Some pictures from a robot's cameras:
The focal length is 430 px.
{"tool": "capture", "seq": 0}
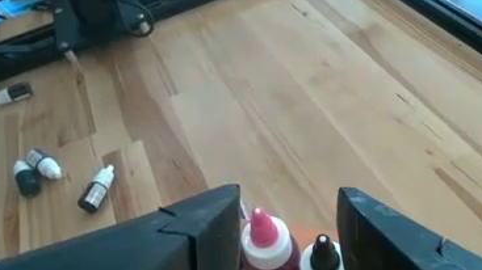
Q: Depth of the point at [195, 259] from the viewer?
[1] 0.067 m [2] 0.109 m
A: 1
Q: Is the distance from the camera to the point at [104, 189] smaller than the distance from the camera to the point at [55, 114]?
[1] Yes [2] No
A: 1
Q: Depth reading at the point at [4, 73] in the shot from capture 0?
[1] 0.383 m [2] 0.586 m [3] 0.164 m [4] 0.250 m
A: 2
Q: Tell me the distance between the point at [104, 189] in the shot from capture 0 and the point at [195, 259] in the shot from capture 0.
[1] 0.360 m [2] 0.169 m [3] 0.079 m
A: 1
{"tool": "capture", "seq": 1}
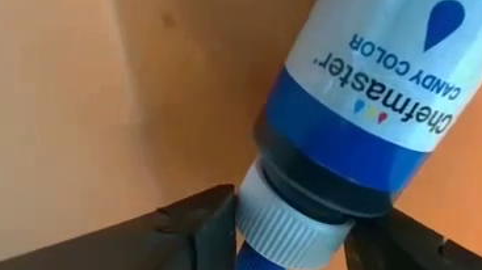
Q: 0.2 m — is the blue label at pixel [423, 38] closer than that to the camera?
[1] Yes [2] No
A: 1
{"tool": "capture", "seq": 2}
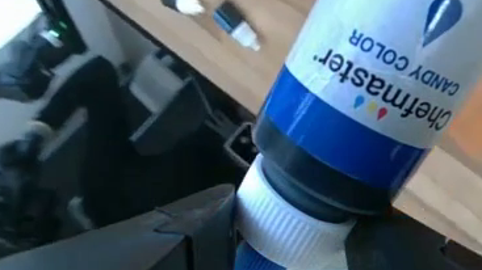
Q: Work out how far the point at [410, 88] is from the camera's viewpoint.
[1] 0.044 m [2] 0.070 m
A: 2
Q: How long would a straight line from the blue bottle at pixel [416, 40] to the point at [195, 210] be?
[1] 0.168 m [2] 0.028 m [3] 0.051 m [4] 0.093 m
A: 3
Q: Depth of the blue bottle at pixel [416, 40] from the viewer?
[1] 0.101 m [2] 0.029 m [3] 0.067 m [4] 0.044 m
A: 3
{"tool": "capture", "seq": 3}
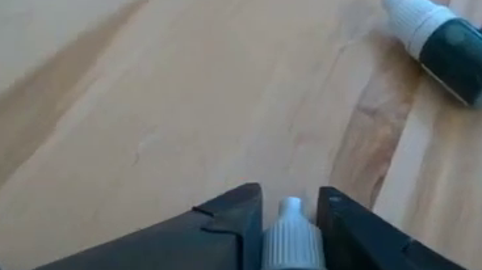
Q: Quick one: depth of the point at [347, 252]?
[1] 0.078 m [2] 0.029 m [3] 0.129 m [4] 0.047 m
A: 1
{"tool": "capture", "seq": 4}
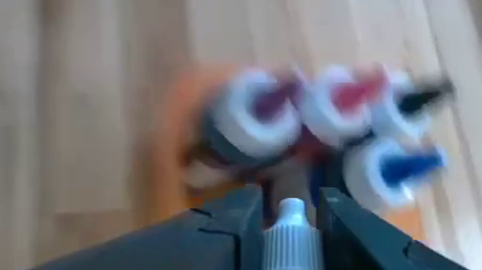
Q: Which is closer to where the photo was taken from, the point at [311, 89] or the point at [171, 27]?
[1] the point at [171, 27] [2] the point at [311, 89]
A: 2
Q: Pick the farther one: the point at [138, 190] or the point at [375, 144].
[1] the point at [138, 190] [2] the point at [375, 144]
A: 1
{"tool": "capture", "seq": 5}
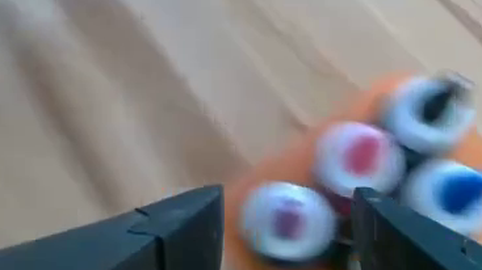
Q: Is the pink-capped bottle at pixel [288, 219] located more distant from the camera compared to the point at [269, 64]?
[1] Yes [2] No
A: 2
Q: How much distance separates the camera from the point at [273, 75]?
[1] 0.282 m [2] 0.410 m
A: 1
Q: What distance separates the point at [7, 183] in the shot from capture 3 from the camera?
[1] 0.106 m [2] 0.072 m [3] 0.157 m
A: 1
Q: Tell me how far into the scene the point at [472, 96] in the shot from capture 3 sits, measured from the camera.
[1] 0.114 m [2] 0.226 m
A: 1
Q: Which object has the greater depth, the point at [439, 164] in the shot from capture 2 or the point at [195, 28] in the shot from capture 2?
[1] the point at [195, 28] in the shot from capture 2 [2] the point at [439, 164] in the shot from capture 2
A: 1
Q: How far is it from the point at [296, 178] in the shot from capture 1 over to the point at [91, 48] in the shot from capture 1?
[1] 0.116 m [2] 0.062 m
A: 2
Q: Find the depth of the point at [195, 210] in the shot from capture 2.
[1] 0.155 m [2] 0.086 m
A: 2
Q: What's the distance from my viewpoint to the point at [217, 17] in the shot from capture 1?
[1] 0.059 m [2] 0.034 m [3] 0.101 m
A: 3
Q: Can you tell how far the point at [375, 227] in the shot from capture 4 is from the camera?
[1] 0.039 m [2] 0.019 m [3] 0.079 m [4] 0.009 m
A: 3
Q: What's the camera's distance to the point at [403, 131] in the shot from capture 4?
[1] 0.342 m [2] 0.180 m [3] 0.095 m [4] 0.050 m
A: 2
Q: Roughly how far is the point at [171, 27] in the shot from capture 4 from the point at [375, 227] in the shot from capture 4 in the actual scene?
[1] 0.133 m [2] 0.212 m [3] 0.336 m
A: 2
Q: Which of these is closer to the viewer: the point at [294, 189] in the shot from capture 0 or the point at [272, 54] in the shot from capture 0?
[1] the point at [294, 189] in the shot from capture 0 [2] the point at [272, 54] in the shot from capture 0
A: 1
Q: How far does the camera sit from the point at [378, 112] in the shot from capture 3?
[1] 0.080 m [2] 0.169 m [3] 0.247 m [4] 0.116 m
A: 4
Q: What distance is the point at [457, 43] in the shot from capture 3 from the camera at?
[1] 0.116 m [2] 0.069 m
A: 1
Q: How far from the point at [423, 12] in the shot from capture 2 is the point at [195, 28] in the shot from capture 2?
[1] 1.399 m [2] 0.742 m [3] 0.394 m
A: 3
